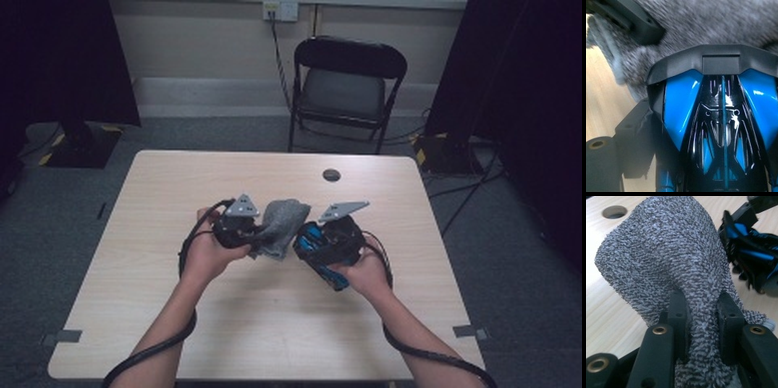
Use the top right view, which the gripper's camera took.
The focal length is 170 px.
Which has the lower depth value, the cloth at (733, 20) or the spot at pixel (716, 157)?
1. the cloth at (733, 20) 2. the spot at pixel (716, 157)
2
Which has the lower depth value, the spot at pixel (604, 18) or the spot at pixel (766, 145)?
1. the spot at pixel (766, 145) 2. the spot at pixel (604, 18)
1
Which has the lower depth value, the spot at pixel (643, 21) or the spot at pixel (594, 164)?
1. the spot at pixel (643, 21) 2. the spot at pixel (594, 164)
2
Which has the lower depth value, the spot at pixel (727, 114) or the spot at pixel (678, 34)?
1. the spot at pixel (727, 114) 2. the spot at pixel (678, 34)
1
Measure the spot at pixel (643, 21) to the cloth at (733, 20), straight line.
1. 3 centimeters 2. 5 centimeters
2
